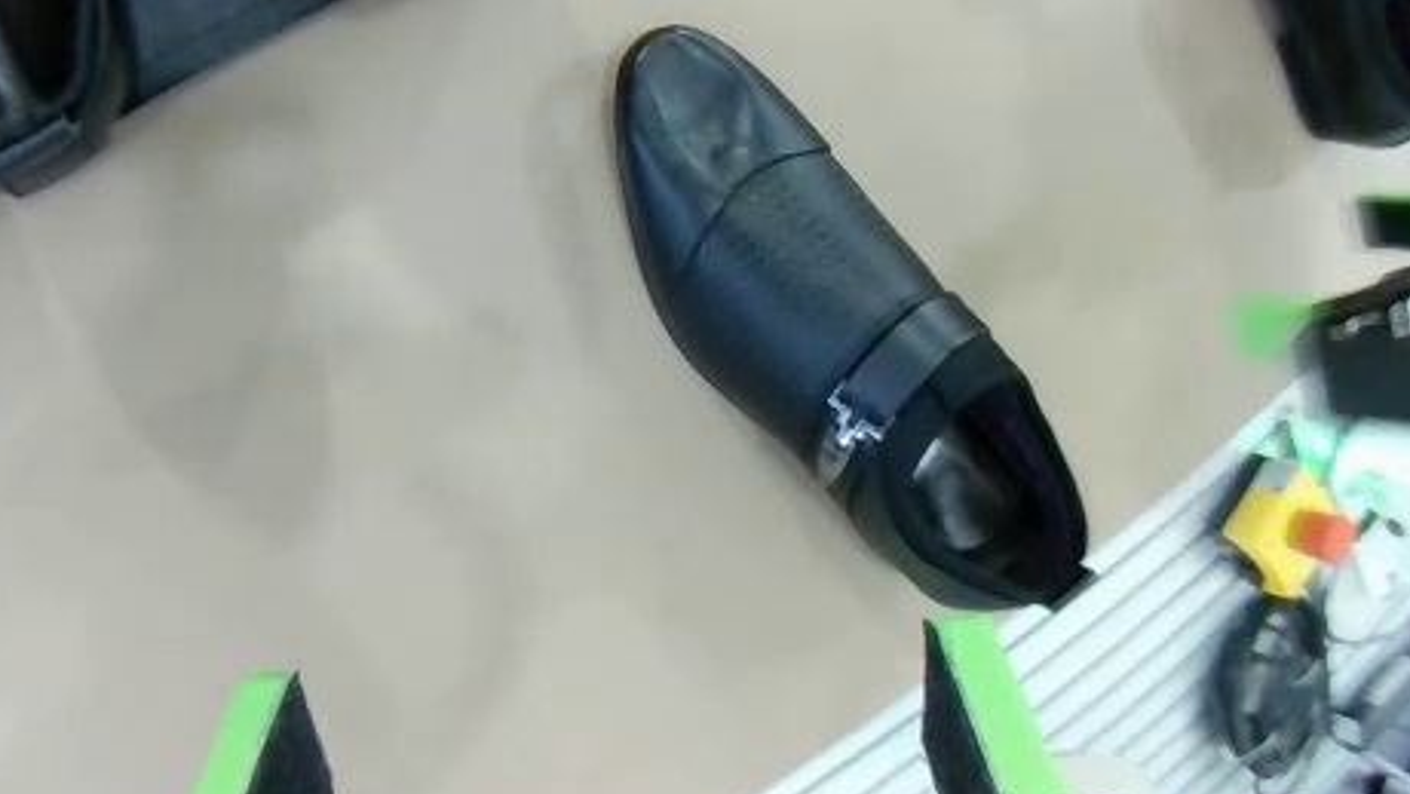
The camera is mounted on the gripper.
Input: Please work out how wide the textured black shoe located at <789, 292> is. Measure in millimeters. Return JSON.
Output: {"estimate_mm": 88}
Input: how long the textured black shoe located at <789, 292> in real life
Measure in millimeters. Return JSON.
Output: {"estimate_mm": 262}
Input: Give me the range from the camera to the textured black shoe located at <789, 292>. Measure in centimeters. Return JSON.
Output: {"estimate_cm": 40.2}
